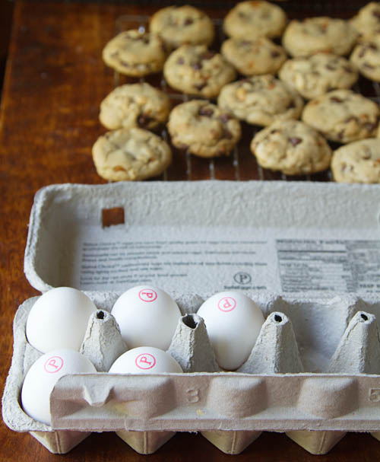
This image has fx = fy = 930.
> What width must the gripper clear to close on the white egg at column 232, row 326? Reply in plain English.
It's about 4.9 centimeters across.
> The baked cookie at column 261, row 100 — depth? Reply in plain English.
Maybe 81.2 centimeters.
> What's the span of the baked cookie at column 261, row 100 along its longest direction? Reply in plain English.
close to 7.4 centimeters
